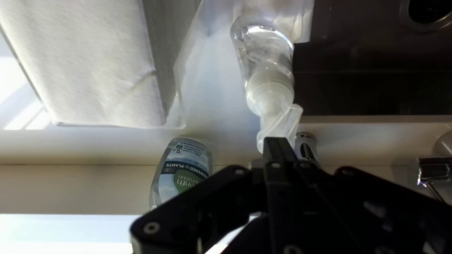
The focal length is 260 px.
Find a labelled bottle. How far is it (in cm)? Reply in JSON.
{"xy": [185, 169], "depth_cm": 38.3}
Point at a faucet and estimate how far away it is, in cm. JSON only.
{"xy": [434, 169], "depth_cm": 36.6}
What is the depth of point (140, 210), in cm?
41.2
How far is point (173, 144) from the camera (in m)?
0.424
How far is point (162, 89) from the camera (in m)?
0.166
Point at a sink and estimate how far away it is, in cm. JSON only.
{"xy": [370, 91], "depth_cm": 48.0}
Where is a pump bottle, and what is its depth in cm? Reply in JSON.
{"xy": [265, 67], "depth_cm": 22.8}
